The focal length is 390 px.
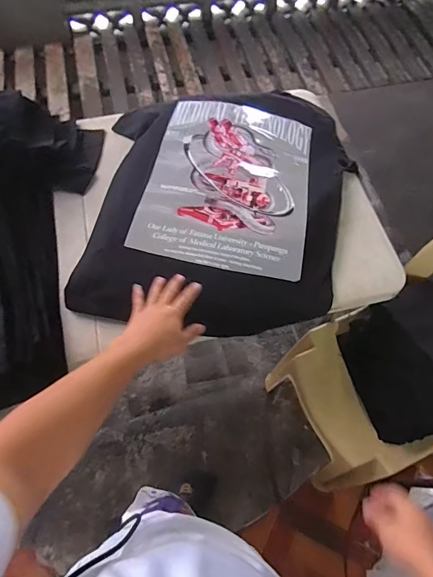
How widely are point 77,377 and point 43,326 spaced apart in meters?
0.273

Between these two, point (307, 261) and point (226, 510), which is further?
point (226, 510)

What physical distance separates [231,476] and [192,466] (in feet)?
0.448

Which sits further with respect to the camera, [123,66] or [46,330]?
[123,66]

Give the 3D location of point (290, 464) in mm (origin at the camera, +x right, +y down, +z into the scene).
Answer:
(252, 598, 1332)

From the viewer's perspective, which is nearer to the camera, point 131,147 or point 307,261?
point 307,261

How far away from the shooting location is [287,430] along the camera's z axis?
4.538ft

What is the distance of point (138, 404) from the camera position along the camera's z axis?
4.727 feet

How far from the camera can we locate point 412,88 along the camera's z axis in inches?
94.66

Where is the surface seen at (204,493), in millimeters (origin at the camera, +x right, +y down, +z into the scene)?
(-37, 682, 1314)

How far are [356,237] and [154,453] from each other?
1.023 metres

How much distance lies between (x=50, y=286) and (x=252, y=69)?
2273 millimetres

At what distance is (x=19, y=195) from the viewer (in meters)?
0.759

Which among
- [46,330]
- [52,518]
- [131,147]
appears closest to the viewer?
[46,330]

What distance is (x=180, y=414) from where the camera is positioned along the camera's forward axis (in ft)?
4.718

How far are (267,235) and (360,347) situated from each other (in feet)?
1.353

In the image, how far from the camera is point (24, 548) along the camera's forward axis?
48.49 inches

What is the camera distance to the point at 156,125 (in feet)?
3.009

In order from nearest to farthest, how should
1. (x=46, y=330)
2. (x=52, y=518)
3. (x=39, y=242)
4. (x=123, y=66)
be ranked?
(x=46, y=330), (x=39, y=242), (x=52, y=518), (x=123, y=66)

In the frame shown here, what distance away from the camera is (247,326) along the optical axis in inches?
28.88

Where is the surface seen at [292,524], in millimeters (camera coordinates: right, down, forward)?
(246, 765, 1268)

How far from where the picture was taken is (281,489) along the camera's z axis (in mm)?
1305

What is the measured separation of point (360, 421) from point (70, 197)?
2.860ft
